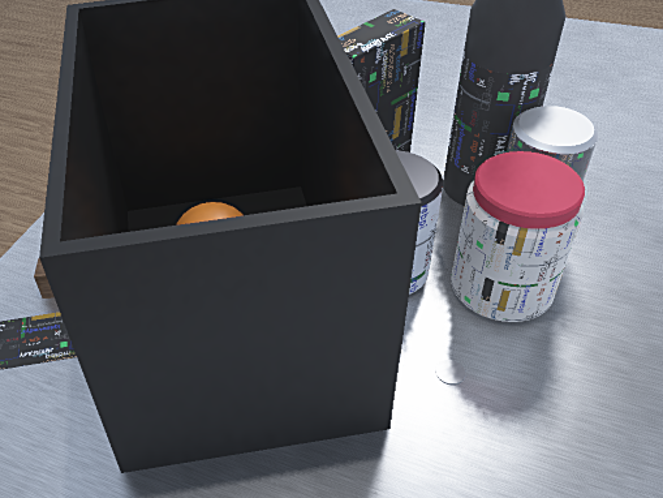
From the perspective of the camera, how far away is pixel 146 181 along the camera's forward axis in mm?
676

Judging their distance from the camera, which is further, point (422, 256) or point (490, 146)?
point (490, 146)

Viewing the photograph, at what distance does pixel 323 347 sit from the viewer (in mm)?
443

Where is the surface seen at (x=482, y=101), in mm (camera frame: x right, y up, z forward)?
(131, 129, 630)

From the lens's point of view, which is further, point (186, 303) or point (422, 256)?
point (422, 256)

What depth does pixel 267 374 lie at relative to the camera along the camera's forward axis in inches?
17.73

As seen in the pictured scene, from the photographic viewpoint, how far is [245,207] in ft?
2.302

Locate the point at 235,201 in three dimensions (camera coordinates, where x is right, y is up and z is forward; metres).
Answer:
(-0.099, 0.049, 0.709)

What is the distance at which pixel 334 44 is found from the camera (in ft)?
1.636

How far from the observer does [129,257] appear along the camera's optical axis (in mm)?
355

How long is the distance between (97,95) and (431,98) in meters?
0.422

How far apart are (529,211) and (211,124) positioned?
29.7cm

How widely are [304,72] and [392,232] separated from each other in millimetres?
270

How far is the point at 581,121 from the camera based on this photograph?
60.3cm

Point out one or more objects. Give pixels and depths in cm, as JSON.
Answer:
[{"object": "jar", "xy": [516, 235], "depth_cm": 53.5}, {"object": "card", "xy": [30, 342], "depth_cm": 57.5}]

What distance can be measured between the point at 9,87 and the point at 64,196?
1887 mm

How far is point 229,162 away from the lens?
2.245 ft
